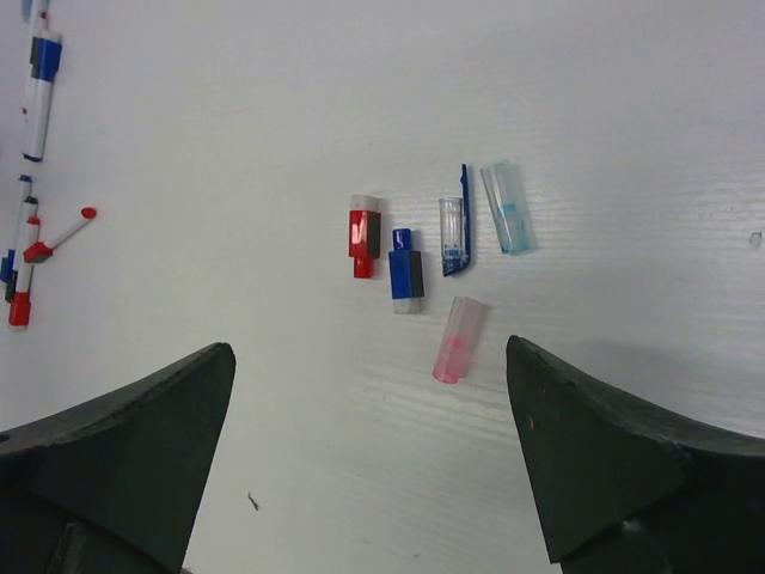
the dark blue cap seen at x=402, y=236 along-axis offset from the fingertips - 7.9 centimeters.
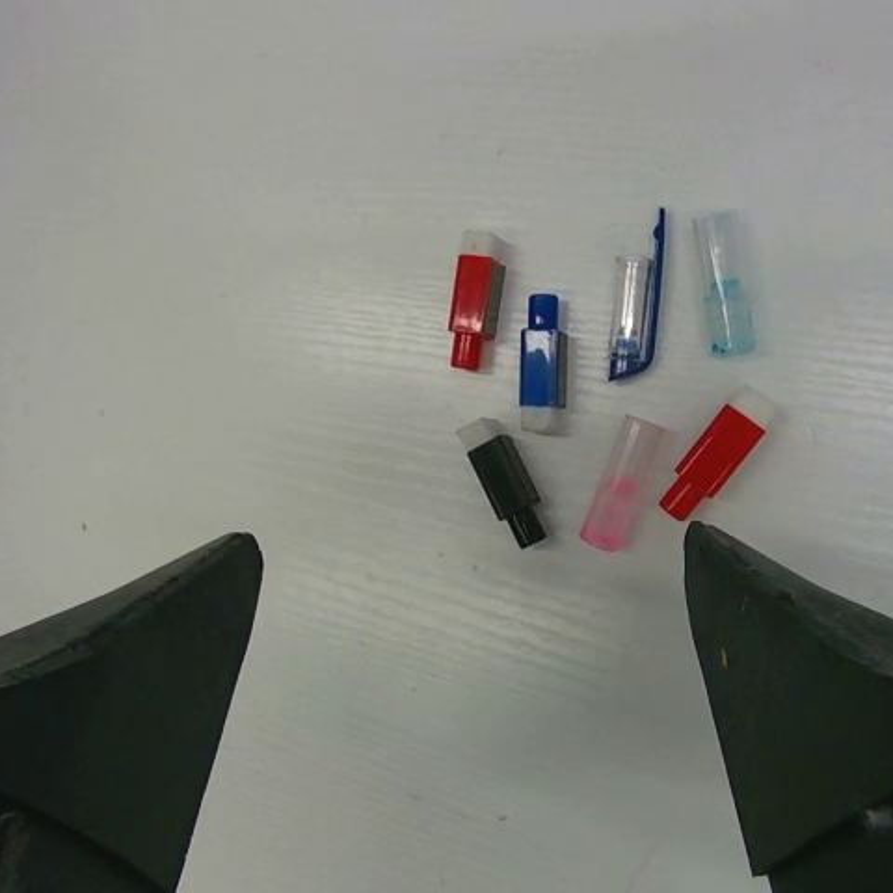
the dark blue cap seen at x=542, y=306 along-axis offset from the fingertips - 8.7 centimeters.
